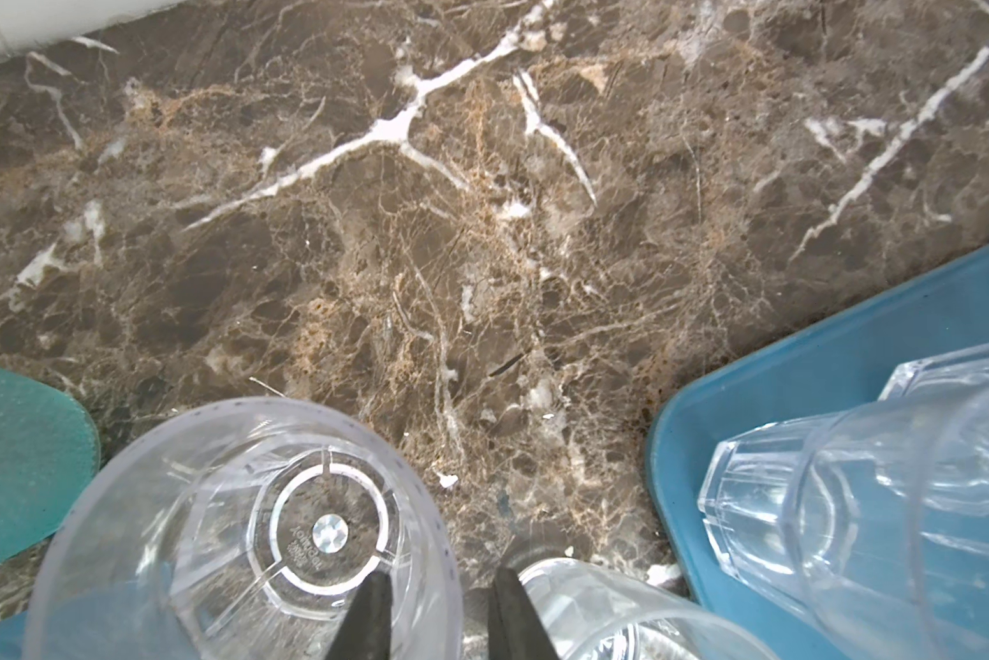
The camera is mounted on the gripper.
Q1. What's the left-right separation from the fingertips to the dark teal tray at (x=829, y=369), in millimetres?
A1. right by 173

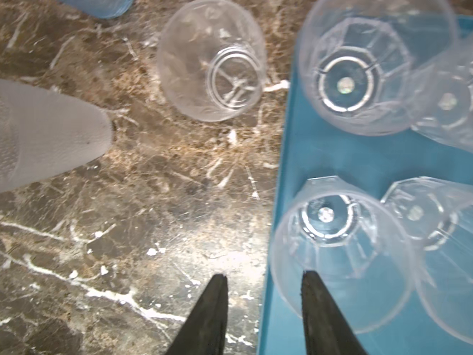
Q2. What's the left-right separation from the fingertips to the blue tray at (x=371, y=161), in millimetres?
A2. right by 98

